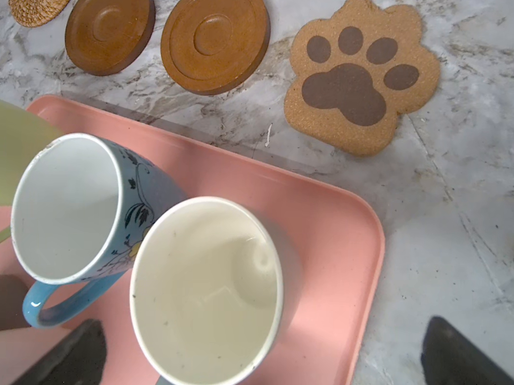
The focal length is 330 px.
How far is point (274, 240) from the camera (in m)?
0.156
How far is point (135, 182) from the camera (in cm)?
19.1
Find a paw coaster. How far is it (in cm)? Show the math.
Location: (366, 71)
Endpoints: (290, 59), (434, 92)
Size in pixels = √((434 - 290)² + (92 - 59)²) = 148 px
Actual size ≈ 11.4 cm
Depth = focal length × actual size / size in pixels = 330 × 11.4 / 148 = 25.4 cm
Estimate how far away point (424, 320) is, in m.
0.215
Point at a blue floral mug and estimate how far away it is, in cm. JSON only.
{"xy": [93, 194], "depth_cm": 24.9}
